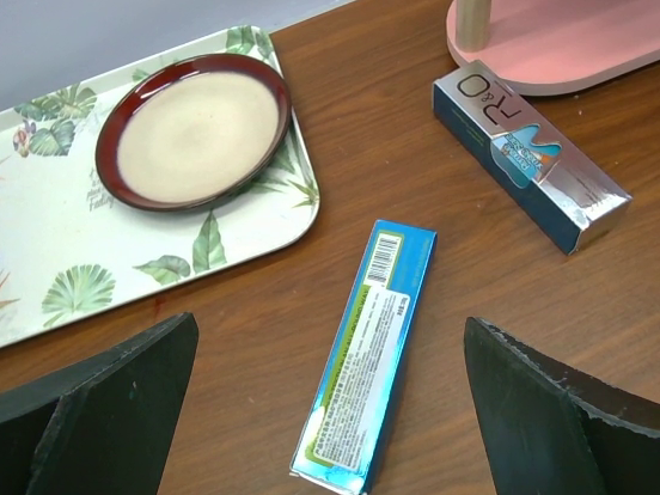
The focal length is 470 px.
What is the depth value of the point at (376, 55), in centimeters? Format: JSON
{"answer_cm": 50.0}

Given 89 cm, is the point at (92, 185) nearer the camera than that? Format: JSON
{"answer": true}

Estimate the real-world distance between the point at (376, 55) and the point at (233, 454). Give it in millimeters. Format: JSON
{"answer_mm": 409}

